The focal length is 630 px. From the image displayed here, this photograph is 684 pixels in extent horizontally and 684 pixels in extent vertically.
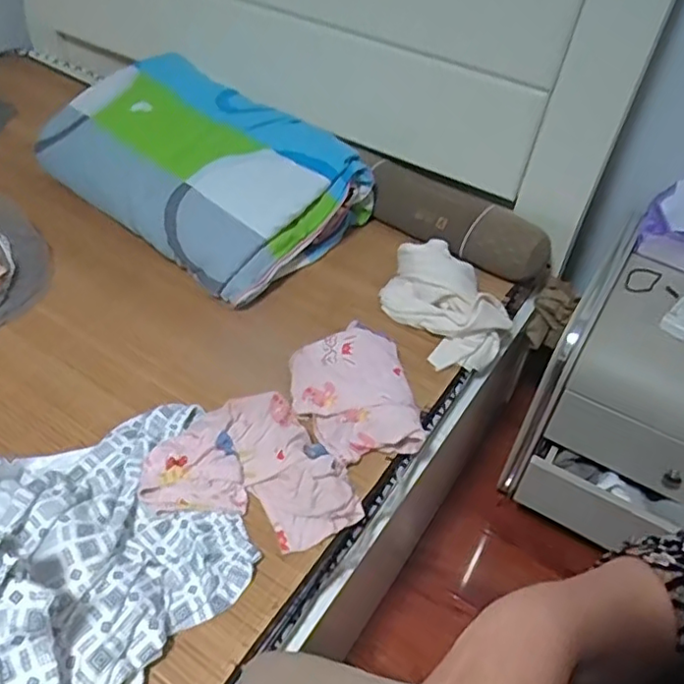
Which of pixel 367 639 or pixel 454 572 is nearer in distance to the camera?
pixel 367 639

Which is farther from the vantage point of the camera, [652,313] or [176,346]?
[652,313]

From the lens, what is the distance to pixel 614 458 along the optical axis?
1050 mm

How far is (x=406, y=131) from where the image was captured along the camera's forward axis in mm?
1291

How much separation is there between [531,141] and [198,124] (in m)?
0.593

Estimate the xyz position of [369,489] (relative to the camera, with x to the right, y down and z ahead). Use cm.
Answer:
(3.4, 18.8, 79.6)

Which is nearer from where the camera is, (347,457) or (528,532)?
(347,457)

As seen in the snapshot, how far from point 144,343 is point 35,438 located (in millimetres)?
196

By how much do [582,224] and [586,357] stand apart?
405 mm

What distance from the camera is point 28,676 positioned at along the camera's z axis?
0.551 meters

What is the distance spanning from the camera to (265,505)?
77.0 cm

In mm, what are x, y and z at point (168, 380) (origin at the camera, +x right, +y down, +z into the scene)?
(-251, 56, 904)

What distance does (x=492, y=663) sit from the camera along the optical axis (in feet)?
0.914

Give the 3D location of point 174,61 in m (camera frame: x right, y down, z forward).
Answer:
(-0.326, -0.545, 1.216)

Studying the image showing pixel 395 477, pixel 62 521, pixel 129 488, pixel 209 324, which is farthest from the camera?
pixel 209 324

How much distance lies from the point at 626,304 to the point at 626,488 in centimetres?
31.4

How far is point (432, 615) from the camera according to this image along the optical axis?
108.4 cm

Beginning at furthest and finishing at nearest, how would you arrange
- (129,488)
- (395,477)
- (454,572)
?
(454,572), (395,477), (129,488)

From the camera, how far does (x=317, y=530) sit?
747 mm

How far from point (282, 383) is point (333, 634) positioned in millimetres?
522

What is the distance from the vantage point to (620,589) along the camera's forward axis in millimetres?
342

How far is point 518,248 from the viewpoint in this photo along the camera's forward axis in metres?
1.087

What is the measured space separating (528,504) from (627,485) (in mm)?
176
